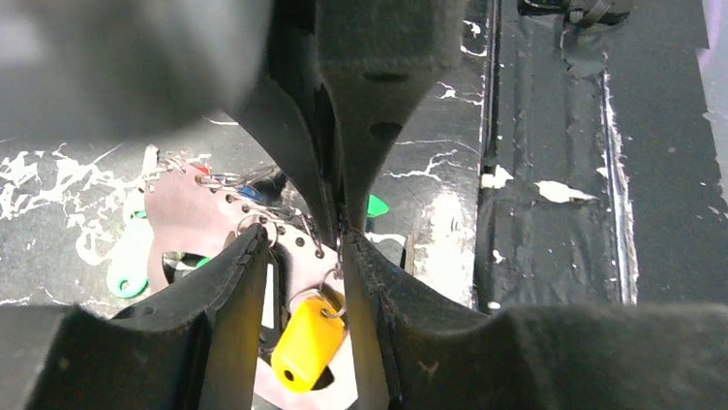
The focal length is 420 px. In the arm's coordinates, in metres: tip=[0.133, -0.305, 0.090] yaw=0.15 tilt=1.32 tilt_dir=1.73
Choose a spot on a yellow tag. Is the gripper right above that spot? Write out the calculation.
Yellow tag: at (313, 334)
Spot straight below the gripper: (303, 231)
Gap right in the picture ~ 0.002 m
Gap up in the picture ~ -0.032 m
Picture right, in the arm's axes = (cos(yaw), sin(yaw)) = (cos(0.15), sin(0.15)) = (0.989, 0.149)
Picture up, in the arm's axes = (-sin(yaw), cos(yaw)) = (-0.149, 0.989)
Move = gap right * picture right + gap up * picture up = 0.002 * (0.989, 0.149) + (-0.032) * (-0.149, 0.989) = (0.007, -0.031) m
New position = tip + move = (0.133, -0.305) + (0.007, -0.031) = (0.140, -0.336) m
Distance to move = sqrt(0.007**2 + (-0.031)**2) = 0.032 m
Lined up (within 0.02 m)? 0.032 >= 0.02, so no
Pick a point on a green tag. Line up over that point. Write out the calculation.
Green tag: at (379, 208)
Spot straight below the gripper: (303, 231)
Gap right in the picture ~ 0.036 m
Gap up in the picture ~ 0.035 m
Picture right, in the arm's axes = (cos(yaw), sin(yaw)) = (cos(0.15), sin(0.15)) = (0.989, 0.149)
Picture up, in the arm's axes = (-sin(yaw), cos(yaw)) = (-0.149, 0.989)
Move = gap right * picture right + gap up * picture up = 0.036 * (0.989, 0.149) + 0.035 * (-0.149, 0.989) = (0.030, 0.040) m
New position = tip + move = (0.133, -0.305) + (0.030, 0.040) = (0.163, -0.265) m
Distance to move = sqrt(0.030**2 + 0.040**2) = 0.050 m
Lined up already (within 0.02 m)? 0.050 >= 0.02, so no
